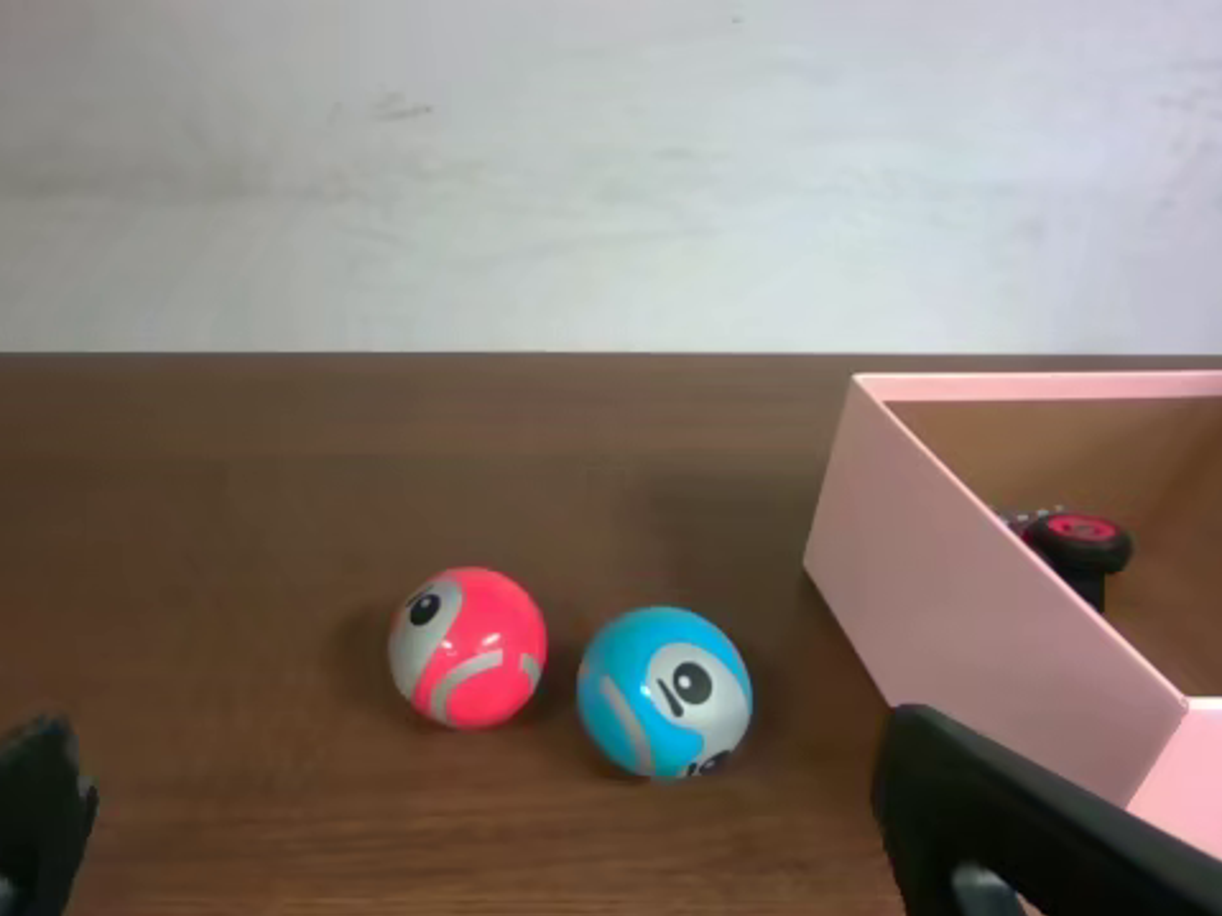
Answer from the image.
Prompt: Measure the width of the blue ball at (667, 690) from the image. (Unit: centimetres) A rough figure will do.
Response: Roughly 6 centimetres.

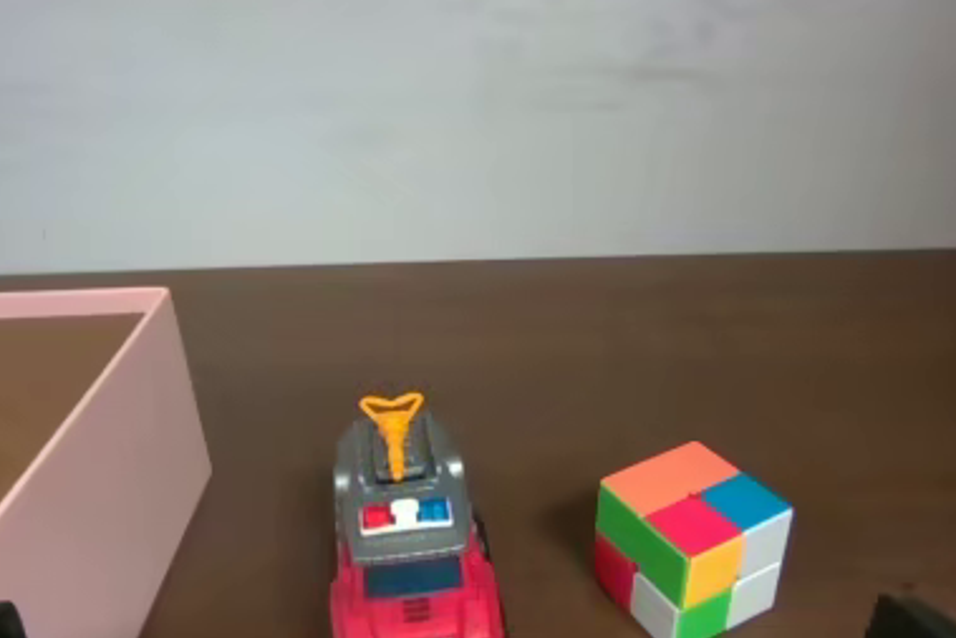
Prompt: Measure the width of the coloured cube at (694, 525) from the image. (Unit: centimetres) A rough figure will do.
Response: Roughly 7 centimetres.

